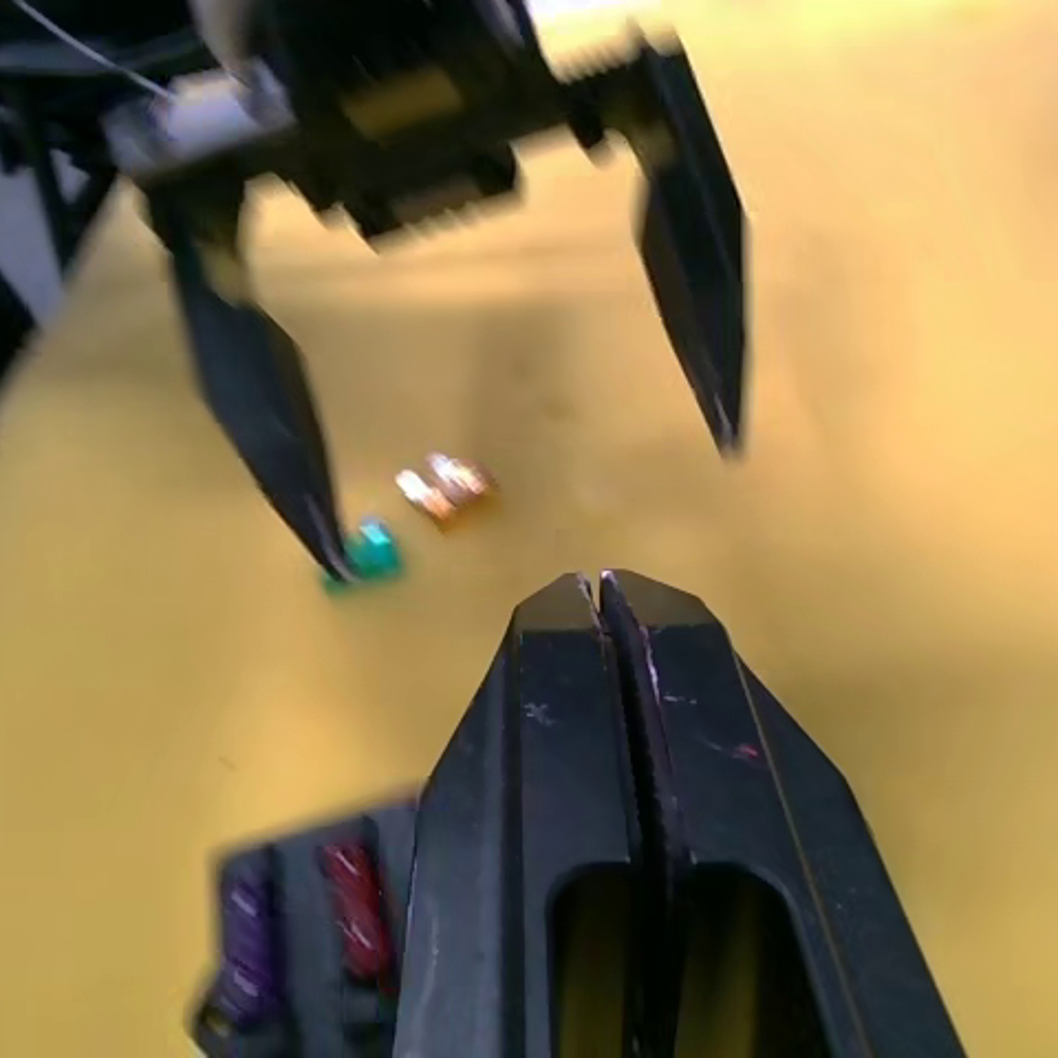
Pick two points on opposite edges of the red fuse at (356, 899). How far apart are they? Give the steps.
Actual size ≈ 2.0 cm
Edge pixels: (344, 844), (376, 986)
Size in pixels = √((376 − 344)² + (986 − 844)²) = 146 px
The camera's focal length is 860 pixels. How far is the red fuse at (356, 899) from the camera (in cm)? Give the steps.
Distance = focal length × actual size / size in pixels = 860 × 2.0 / 146 = 11.8 cm
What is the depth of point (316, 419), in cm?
16.0
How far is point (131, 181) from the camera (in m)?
0.152
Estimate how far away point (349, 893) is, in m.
0.119
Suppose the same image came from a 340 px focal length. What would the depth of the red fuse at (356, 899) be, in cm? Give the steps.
Distance = focal length × actual size / size in pixels = 340 × 2.0 / 146 = 4.7 cm
